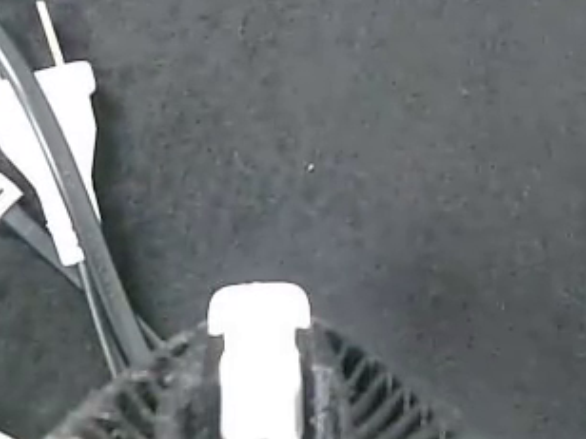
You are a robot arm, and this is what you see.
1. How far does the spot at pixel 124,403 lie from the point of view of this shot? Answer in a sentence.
From the viewpoint of this photo, the spot at pixel 124,403 is 4.4 inches away.
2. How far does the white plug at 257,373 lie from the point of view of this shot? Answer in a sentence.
Looking through the camera, the white plug at 257,373 is about 4.8 inches away.
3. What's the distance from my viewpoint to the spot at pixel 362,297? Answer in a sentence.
The distance from the camera to the spot at pixel 362,297 is 7.3 inches.
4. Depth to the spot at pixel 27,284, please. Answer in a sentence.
In camera coordinates, the spot at pixel 27,284 has a depth of 7.1 inches.
